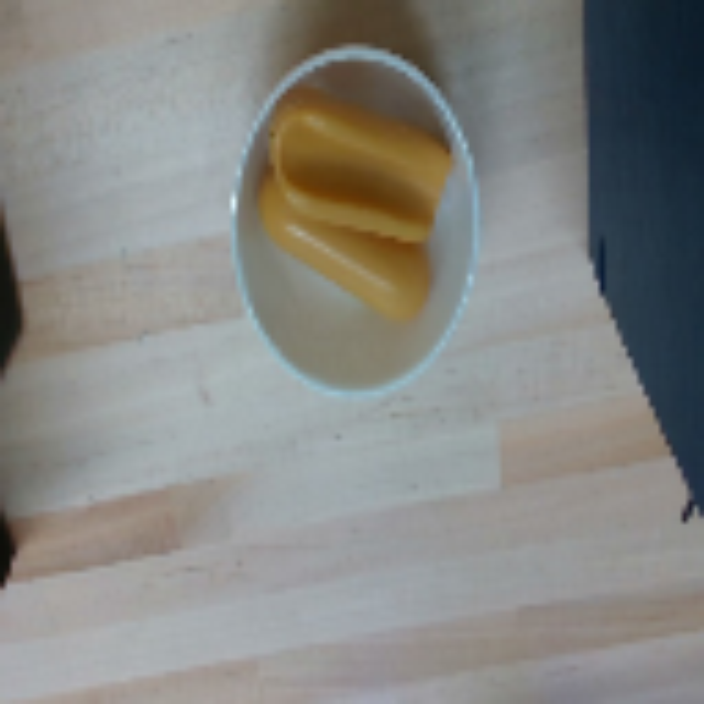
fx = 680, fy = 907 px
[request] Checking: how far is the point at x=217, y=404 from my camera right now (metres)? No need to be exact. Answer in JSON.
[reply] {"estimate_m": 0.39}
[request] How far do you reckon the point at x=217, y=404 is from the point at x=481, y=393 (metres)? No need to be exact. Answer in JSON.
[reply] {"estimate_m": 0.15}
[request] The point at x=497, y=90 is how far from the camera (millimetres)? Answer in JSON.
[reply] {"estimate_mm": 332}
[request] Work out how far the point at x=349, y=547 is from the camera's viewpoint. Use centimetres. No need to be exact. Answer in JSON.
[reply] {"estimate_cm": 42}
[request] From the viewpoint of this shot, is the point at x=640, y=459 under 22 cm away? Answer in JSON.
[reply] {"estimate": false}
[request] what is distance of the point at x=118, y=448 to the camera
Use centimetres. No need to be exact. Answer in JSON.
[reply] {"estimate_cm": 40}
